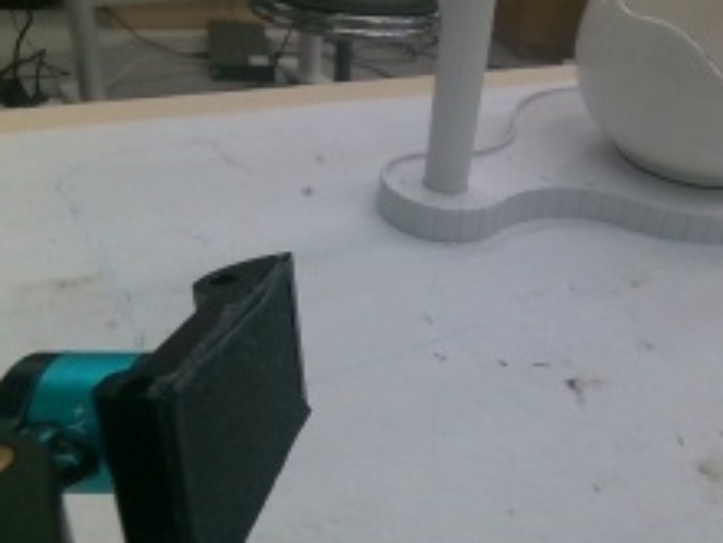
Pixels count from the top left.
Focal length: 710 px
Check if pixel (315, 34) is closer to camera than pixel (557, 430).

No.

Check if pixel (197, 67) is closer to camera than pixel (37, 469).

No.

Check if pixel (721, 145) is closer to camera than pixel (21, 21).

Yes.

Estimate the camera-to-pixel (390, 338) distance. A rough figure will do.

Roughly 25 cm.

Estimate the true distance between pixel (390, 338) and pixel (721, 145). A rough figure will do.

Roughly 18 cm.

